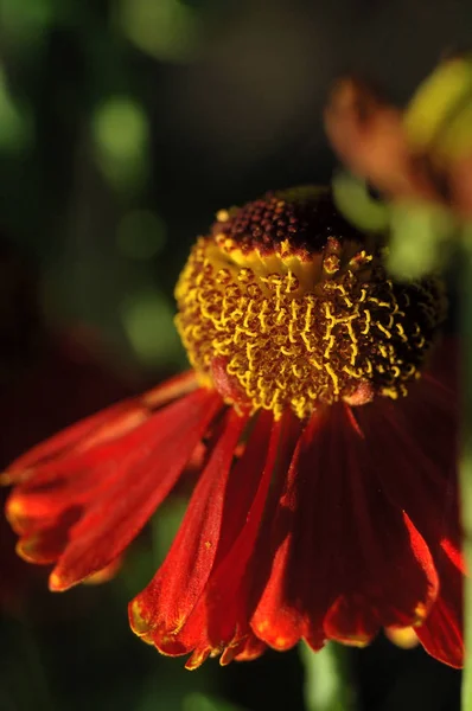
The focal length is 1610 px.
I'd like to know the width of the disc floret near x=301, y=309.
0.018 m

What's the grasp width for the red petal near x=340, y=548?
0.010 m

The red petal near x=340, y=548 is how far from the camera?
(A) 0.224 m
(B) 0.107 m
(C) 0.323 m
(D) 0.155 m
(B)

